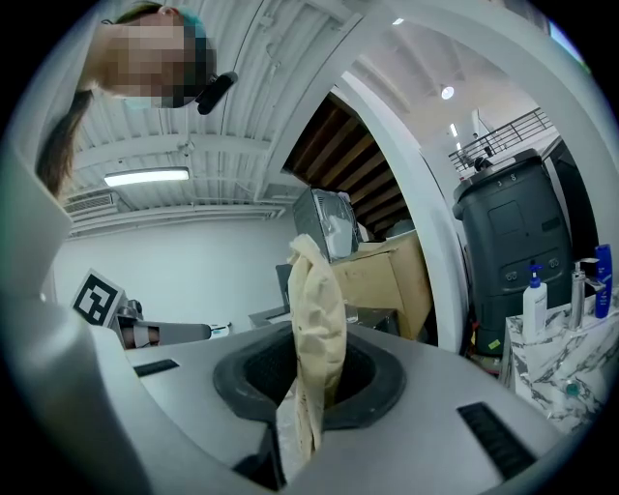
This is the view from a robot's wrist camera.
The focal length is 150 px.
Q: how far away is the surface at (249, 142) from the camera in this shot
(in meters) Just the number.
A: 1.56
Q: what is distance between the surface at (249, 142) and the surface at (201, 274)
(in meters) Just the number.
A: 2.30
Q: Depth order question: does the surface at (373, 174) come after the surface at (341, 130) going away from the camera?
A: yes
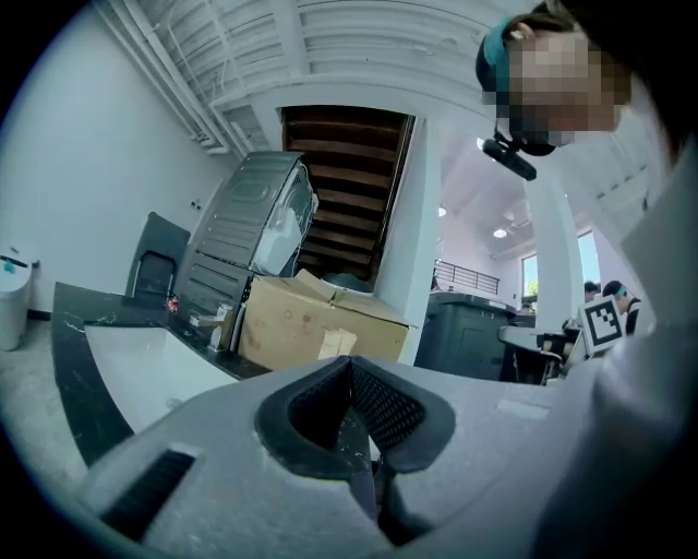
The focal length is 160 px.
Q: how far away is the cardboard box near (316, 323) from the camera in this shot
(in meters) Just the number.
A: 0.46
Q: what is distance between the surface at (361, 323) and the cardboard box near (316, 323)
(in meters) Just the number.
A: 0.13
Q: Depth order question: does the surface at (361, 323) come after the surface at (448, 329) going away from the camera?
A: no
